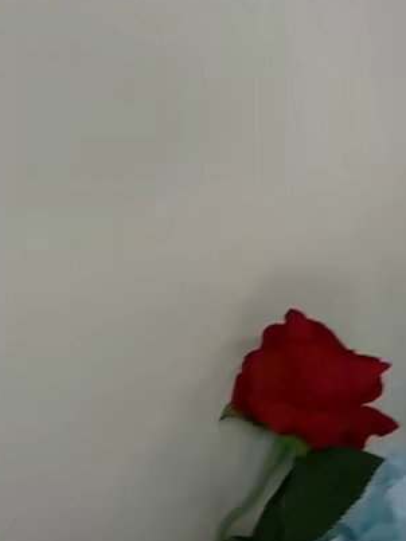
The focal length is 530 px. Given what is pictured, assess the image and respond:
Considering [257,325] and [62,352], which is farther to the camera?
[257,325]

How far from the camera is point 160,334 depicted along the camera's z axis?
306 mm

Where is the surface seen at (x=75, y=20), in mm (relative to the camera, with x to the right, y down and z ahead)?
(-75, -147, 305)

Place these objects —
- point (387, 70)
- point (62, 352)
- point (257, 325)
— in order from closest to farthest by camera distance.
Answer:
1. point (62, 352)
2. point (257, 325)
3. point (387, 70)

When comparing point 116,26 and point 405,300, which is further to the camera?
point 405,300

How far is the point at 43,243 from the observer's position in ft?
0.946

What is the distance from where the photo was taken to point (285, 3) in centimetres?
35.6

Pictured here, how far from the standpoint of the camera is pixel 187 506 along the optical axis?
0.302 metres

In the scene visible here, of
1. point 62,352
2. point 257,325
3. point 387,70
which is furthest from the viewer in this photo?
point 387,70

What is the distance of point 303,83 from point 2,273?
229 mm

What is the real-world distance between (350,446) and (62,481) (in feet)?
0.491

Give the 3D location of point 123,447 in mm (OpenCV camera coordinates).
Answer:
(-44, 97, 293)

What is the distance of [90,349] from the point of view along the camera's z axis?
0.292 m

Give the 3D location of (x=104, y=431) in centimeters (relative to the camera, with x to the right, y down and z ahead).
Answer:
(-5.3, 8.7, 29.0)

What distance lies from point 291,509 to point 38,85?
0.263 m

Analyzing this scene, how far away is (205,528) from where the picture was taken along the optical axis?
304 mm

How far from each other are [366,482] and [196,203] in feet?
0.583

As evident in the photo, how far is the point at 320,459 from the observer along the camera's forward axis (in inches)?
10.29

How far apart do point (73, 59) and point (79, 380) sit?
183 millimetres

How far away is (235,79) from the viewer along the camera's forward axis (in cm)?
33.7

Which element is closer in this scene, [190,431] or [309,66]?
[190,431]

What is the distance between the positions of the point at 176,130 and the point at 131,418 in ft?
0.560

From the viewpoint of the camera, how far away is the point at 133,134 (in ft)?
1.020
